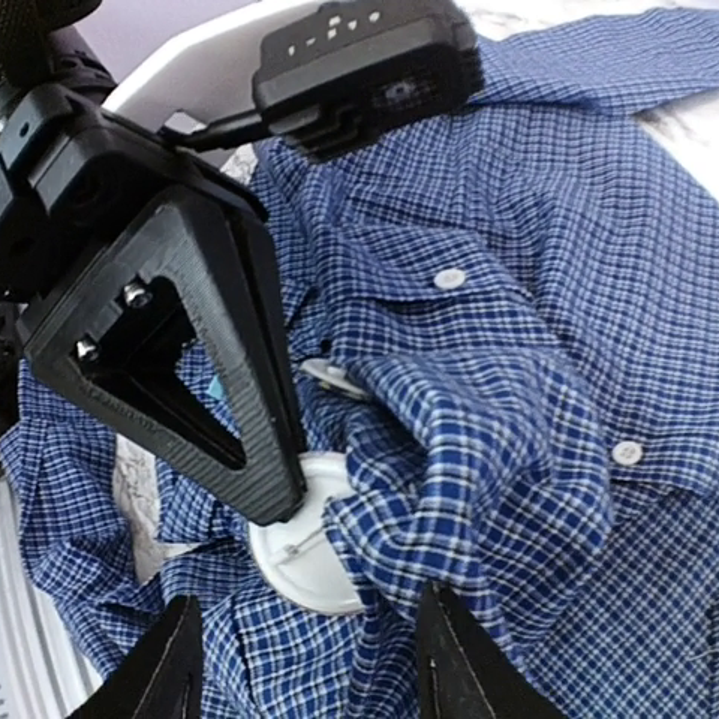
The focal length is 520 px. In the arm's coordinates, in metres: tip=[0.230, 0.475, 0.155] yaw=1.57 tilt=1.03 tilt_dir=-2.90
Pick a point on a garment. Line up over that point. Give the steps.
Garment: at (617, 315)
Spot straight below the gripper: (343, 619)
Error right in the picture ≈ 0.116 m
Error up in the picture ≈ 0.123 m
Picture right, in the arm's axes = (cos(yaw), sin(yaw)) = (cos(1.57), sin(1.57)) = (0.001, 1.000)
Picture up, in the arm's axes = (-sin(yaw), cos(yaw)) = (-1.000, 0.001)
Move = error right × picture right + error up × picture up = 0.116 × (0.001, 1.000) + 0.123 × (-1.000, 0.001) = (-0.123, 0.116) m
Target = tip + move = (0.230, 0.475) + (-0.123, 0.116) = (0.107, 0.591) m
Distance to move = √((-0.123)² + 0.116²) = 0.169 m
Already lined up (within 0.02 m)? 0.169 ≥ 0.02, so no
